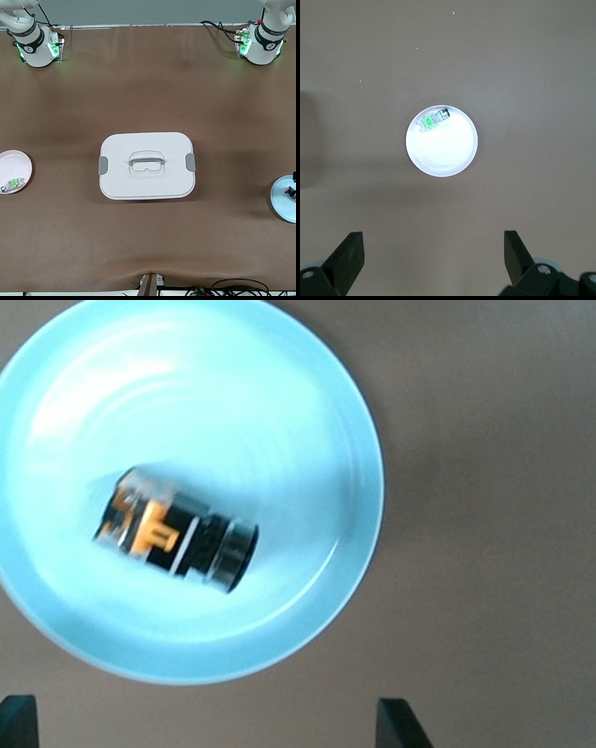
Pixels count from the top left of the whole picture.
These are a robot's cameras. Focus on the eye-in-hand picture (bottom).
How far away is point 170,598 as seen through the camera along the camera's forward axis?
0.922 ft

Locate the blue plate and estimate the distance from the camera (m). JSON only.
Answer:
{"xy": [45, 400], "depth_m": 0.246}

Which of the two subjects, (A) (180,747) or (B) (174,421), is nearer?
(B) (174,421)

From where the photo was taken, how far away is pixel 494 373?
269 millimetres

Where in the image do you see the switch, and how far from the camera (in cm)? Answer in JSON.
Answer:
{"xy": [174, 534], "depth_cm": 23.9}

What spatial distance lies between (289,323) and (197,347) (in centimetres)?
4.2

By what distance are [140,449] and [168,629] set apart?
91mm

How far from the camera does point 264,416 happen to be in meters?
0.260

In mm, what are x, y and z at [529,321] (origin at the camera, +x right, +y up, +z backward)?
(102, 90, -264)

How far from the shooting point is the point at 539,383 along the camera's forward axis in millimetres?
272

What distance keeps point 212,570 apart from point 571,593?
183 mm

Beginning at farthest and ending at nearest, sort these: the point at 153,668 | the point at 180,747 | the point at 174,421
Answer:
the point at 180,747
the point at 153,668
the point at 174,421

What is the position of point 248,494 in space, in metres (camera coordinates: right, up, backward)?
(-0.024, 0.014, -0.270)

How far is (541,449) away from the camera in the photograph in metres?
0.281

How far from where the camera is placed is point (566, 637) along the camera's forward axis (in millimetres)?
309

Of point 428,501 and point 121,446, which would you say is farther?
point 428,501

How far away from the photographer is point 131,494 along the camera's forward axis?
0.236 metres

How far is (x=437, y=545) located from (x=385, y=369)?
0.089m

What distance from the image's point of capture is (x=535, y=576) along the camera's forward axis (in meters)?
0.299
